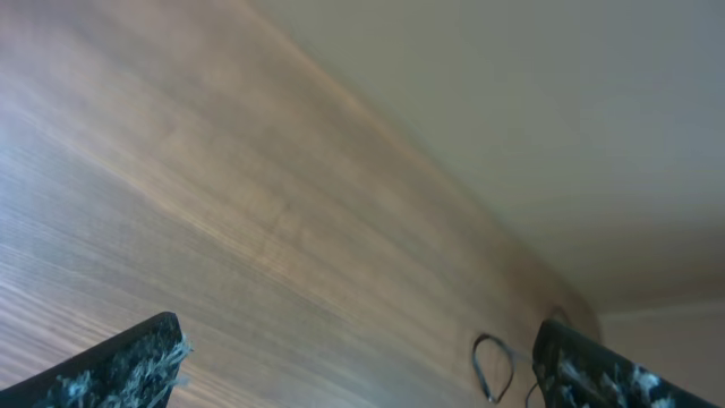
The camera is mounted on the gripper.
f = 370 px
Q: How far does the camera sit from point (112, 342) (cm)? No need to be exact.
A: 7 cm
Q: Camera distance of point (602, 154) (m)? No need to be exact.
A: 0.64 m
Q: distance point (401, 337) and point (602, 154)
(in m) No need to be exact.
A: 0.48 m
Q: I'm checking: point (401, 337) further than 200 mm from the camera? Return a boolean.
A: true
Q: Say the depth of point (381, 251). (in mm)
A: 571 mm
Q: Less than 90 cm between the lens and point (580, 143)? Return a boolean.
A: true
